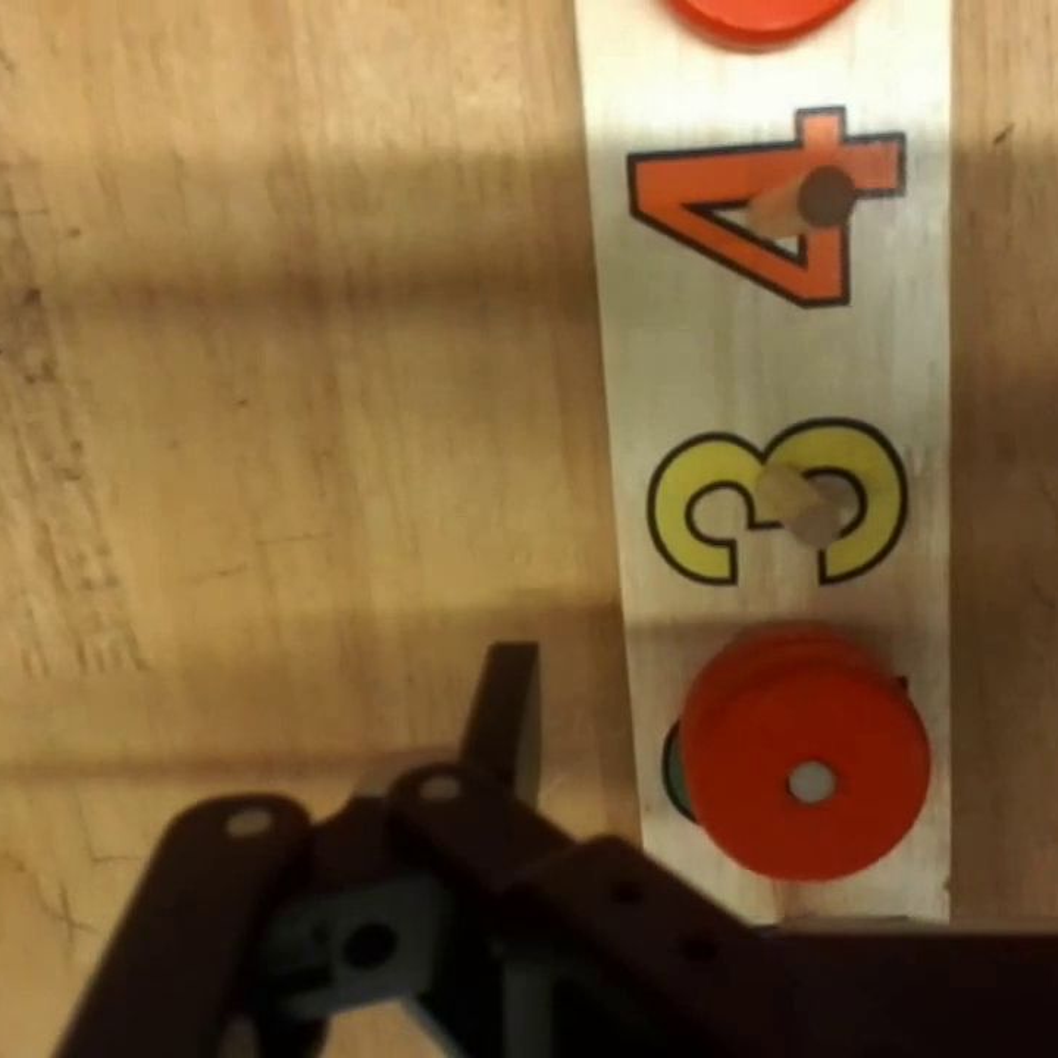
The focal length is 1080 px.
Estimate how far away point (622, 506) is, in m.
0.18
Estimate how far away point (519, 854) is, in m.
0.10
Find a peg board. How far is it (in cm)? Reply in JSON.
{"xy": [773, 340], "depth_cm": 17.4}
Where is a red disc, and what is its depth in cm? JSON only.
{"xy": [800, 703], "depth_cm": 16.6}
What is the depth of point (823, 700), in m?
0.17
